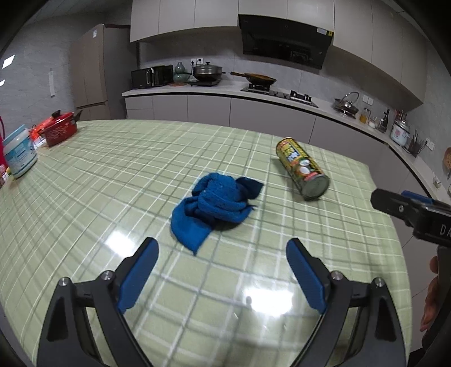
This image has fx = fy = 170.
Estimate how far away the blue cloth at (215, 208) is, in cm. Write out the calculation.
True size ≈ 6.4 cm
Edges: (194, 189), (232, 223)
Size in the image = √((232 − 194)² + (223 − 189)²) = 51 px
Depth = focal length × true size / size in the image = 170 × 6.4 / 51 = 21.3 cm
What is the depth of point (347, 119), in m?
1.171
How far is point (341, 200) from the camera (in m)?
0.261
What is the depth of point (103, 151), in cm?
35.4
